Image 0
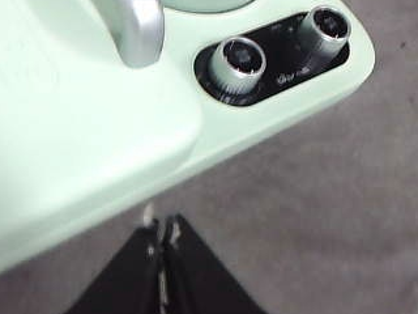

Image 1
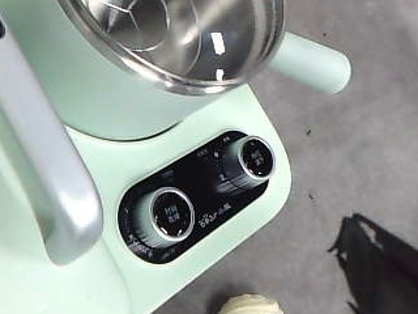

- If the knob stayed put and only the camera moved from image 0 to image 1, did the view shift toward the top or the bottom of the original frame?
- the top
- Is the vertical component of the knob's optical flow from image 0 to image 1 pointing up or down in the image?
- down
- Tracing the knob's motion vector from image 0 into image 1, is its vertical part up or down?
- down
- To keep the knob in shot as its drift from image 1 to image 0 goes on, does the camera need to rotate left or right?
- right
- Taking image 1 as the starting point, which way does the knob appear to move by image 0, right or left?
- right
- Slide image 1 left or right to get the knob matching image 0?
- right
